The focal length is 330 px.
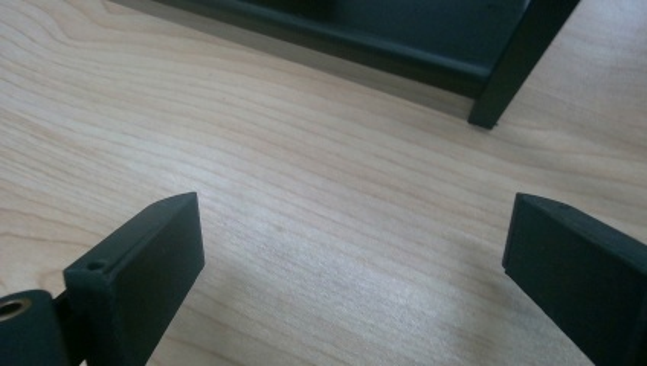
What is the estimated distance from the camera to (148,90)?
0.110 metres

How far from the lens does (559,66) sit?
116mm

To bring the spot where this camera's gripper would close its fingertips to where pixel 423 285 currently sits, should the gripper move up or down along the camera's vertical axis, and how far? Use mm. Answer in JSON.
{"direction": "down", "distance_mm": 18}

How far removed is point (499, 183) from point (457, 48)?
0.163 feet

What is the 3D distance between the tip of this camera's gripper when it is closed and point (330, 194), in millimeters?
23

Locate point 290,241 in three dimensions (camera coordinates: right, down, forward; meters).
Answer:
(-0.008, 0.015, 0.084)

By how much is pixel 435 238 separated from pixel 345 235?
0.023 m

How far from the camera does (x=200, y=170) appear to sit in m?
0.095

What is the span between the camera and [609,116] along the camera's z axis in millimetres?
104

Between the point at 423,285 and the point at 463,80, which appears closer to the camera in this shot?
the point at 423,285

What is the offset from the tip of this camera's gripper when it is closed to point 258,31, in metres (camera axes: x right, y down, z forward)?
(-0.033, -0.063, 0.010)

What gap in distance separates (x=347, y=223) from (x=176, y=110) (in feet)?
0.216

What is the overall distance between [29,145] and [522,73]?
0.463ft

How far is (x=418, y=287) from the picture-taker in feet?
0.257

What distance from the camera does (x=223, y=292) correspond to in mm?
78

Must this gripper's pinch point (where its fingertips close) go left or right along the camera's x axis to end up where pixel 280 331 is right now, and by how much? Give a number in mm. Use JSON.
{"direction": "left", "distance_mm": 18}

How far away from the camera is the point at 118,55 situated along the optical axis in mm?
119

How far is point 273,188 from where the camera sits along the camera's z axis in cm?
9.2

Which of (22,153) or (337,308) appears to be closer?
(337,308)

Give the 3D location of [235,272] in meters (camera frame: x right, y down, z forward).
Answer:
(-0.021, 0.022, 0.080)

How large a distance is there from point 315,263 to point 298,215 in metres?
0.013

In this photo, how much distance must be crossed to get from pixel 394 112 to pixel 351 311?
0.062 m

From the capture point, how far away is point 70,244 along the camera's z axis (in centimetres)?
8.4

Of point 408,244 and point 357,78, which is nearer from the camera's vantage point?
point 408,244

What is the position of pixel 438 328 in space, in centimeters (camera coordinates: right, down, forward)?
(2.6, 3.3, 7.4)
